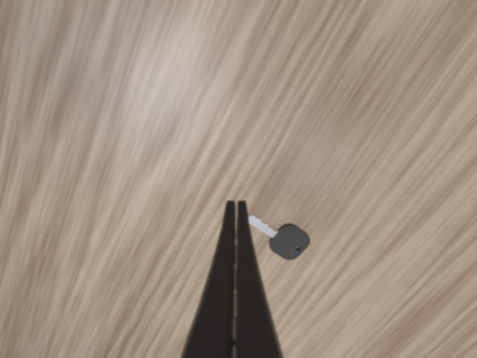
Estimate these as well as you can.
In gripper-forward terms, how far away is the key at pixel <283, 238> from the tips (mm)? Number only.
68
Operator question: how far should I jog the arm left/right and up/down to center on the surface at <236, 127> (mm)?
1 left, 23 up
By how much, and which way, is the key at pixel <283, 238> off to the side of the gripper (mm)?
35 right
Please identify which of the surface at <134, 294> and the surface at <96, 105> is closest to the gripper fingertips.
surface at <96, 105>
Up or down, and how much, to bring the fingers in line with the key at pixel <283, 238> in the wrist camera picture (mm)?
60 down
